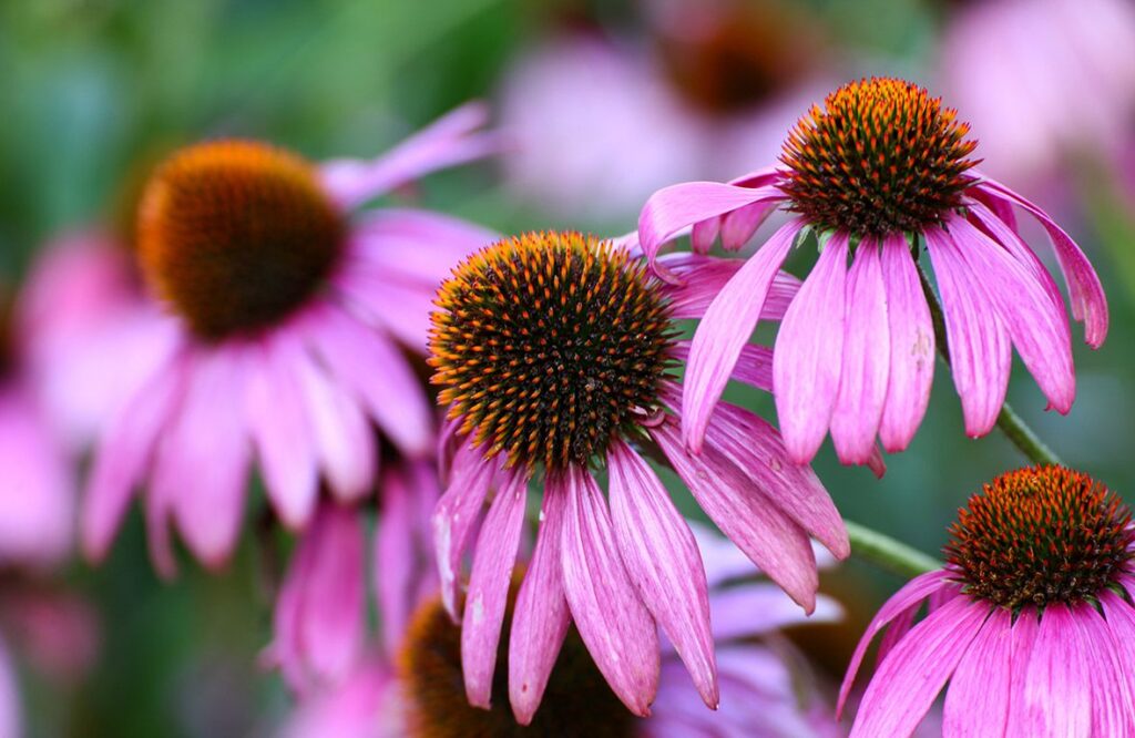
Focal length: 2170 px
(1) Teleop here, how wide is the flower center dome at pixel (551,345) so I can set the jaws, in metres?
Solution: 0.032 m
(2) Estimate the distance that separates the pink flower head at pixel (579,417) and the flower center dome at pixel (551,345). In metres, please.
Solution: 0.011 m
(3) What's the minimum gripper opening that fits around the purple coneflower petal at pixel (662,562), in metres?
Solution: 0.009 m
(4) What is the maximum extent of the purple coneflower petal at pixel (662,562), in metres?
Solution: 0.036 m
